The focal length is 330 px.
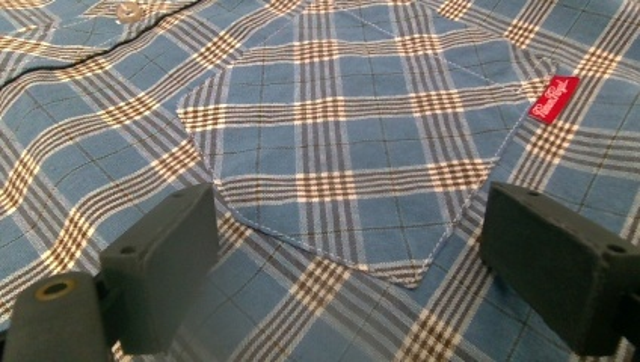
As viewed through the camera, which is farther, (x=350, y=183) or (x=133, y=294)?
(x=350, y=183)

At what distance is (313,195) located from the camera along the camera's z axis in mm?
97

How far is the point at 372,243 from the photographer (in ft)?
0.29

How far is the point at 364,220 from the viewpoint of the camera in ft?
0.30

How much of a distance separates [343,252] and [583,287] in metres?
0.05

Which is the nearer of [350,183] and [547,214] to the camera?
[547,214]

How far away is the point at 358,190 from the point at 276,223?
0.03 meters

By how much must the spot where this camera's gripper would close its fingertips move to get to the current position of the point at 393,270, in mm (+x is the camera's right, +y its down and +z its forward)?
(11, 15, -26)

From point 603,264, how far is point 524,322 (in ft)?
0.10

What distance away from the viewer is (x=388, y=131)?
106mm

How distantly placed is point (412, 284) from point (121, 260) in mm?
66

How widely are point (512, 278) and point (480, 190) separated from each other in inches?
1.31

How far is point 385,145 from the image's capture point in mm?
104

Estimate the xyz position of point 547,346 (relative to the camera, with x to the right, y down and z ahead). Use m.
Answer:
(0.048, 0.035, 0.069)

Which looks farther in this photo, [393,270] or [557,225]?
[393,270]

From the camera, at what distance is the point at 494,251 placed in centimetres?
7.2

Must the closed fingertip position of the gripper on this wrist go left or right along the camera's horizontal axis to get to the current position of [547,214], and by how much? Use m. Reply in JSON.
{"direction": "right", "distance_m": 0.032}

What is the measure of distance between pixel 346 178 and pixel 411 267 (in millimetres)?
31

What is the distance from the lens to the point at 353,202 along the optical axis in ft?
0.31

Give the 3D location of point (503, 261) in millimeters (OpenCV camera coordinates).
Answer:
(39, 17, 69)

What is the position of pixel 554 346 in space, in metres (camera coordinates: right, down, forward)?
(0.050, 0.035, 0.069)

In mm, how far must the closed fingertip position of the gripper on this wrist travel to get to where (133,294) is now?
73

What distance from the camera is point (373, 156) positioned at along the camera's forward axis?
0.336 feet

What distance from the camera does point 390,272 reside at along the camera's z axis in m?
0.09
